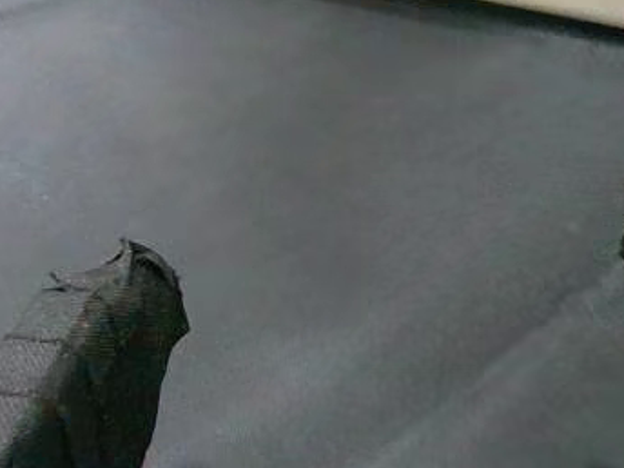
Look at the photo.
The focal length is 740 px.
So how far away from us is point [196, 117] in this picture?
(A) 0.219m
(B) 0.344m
A
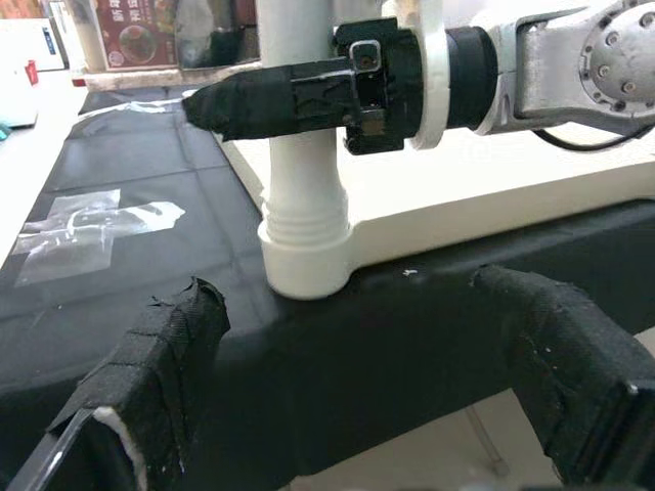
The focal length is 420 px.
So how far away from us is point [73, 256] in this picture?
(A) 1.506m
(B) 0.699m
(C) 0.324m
C
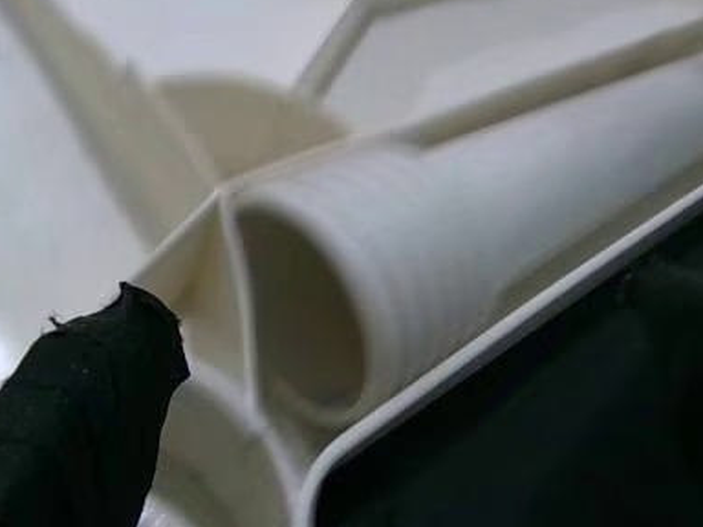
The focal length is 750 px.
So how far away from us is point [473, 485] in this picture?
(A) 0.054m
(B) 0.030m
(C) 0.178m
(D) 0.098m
C
